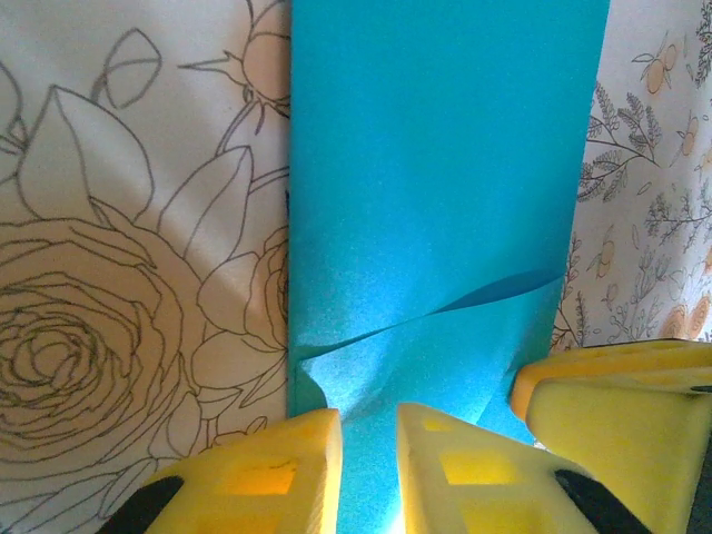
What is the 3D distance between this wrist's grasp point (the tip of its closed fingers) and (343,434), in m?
0.006

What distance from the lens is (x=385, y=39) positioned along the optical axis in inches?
3.03

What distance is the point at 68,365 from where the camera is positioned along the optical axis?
0.061m

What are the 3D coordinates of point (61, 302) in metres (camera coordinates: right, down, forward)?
(-0.040, 0.005, 0.058)

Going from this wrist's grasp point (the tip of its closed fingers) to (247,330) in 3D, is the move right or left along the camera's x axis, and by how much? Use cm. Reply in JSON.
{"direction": "left", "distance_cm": 2.2}

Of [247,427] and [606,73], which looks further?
[606,73]

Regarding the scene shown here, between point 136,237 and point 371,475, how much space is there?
0.255 feet

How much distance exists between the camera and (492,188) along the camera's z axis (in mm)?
105

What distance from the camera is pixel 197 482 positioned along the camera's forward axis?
63 mm

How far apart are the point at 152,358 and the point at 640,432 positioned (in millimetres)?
103

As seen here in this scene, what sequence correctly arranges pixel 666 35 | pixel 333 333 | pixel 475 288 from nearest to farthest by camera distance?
pixel 333 333 < pixel 475 288 < pixel 666 35

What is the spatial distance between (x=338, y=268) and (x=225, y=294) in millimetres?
22

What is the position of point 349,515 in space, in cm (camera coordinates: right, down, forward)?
(-0.2, 6.0, 10.4)

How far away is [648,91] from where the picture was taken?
0.142m

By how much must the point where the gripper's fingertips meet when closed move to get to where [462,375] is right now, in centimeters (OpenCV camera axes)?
(2.6, -0.5, 2.3)

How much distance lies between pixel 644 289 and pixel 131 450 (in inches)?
7.76

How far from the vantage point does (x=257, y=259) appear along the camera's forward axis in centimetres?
7.4

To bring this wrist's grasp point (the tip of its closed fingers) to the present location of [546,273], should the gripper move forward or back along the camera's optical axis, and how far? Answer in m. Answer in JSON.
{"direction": "forward", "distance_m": 0.037}

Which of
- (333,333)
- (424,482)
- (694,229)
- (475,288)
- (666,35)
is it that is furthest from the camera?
(694,229)

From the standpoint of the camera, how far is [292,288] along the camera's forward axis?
79mm

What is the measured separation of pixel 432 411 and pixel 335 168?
0.166ft

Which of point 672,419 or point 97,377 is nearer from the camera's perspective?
point 97,377

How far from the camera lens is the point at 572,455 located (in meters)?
0.108

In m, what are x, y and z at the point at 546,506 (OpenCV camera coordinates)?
(0.024, 0.031, 0.055)

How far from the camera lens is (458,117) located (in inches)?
3.63

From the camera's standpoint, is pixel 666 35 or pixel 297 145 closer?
pixel 297 145

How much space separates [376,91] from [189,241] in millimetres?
42
